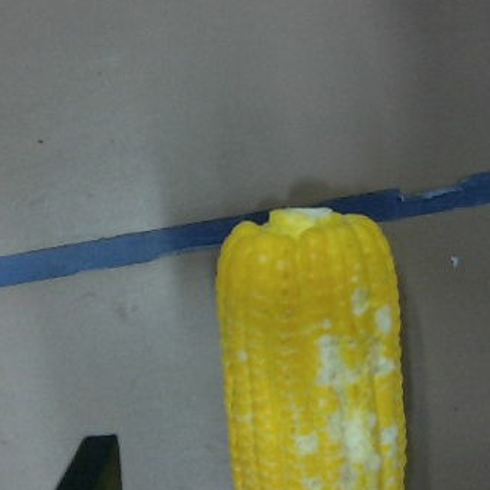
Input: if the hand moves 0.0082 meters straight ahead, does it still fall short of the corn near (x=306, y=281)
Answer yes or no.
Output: yes
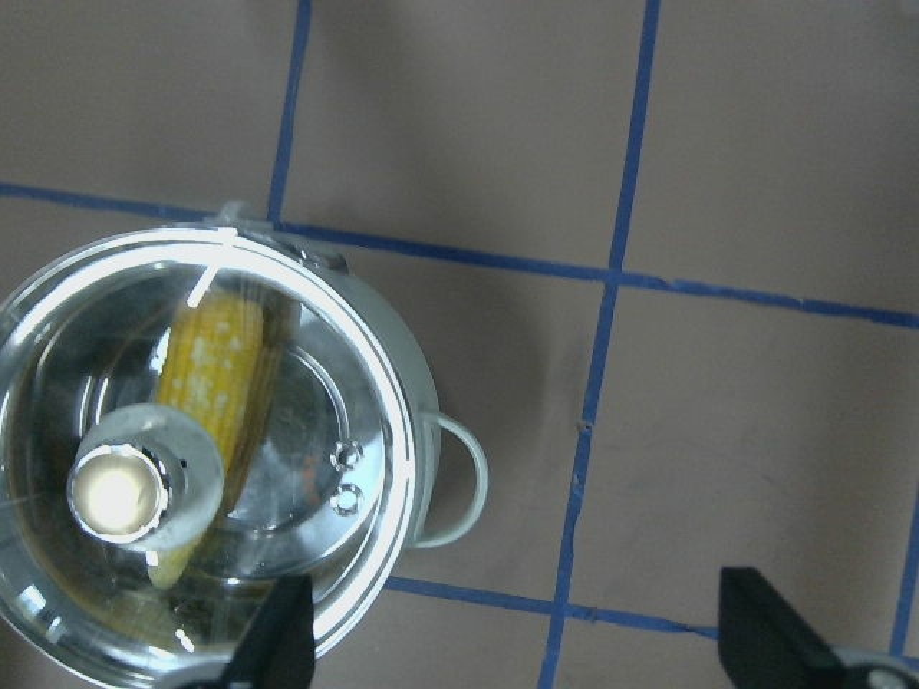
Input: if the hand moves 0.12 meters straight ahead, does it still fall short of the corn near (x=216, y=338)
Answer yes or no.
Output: yes
